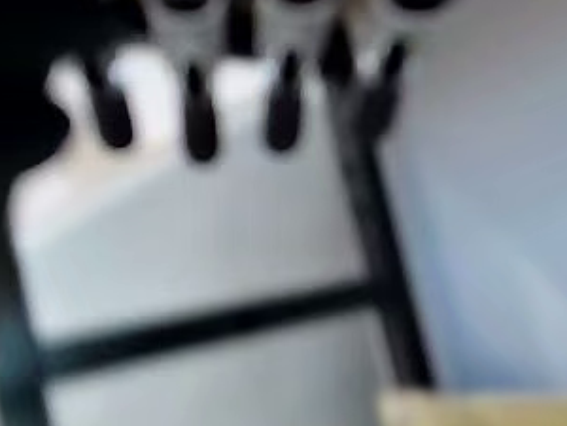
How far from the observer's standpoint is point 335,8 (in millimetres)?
118

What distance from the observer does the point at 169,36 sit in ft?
0.382

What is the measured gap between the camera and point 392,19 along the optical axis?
0.105 meters

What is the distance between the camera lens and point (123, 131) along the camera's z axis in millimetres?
145

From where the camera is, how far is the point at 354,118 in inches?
5.29

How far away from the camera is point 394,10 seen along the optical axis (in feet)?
0.335

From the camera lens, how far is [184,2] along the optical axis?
10.9cm
